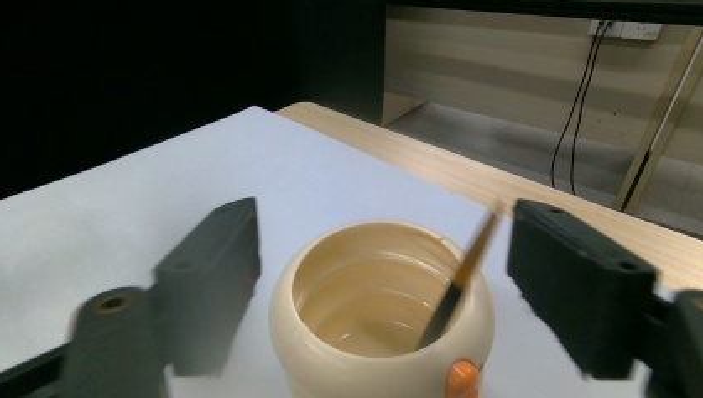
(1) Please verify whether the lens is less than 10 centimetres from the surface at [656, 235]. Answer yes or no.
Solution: No
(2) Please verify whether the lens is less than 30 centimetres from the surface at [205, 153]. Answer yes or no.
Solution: No
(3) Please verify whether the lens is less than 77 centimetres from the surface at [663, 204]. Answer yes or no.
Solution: No
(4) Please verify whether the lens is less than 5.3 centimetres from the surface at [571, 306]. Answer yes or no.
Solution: No
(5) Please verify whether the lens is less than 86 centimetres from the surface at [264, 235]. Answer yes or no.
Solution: Yes
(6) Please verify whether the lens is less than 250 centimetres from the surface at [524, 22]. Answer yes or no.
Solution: Yes
